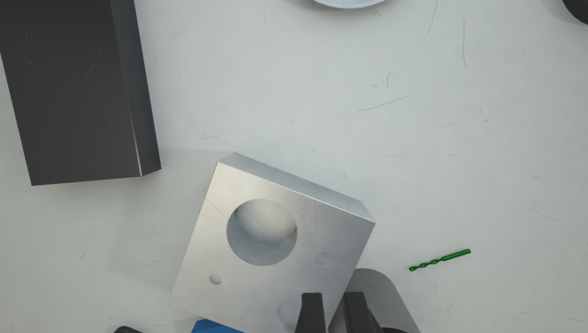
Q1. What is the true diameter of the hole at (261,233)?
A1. Around 5.3 cm.

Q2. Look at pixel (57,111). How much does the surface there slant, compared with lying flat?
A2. Around 0 degrees.

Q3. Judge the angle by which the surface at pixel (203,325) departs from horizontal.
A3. Around 90 degrees.

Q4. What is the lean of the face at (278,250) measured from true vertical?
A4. Around 0 degrees.

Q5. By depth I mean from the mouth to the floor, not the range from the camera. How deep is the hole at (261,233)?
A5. Around 3.9 cm.

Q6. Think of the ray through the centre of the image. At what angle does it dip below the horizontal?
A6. Around 81 degrees.

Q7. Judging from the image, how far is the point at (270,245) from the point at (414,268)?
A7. Around 13.8 cm.

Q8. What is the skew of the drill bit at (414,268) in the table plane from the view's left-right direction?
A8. Around 20 degrees.

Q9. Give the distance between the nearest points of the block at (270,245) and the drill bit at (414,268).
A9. Around 6.8 cm.

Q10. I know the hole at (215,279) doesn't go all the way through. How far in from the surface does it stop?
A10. Around 0.3 cm.

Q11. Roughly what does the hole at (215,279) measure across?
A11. Around 1.0 cm.

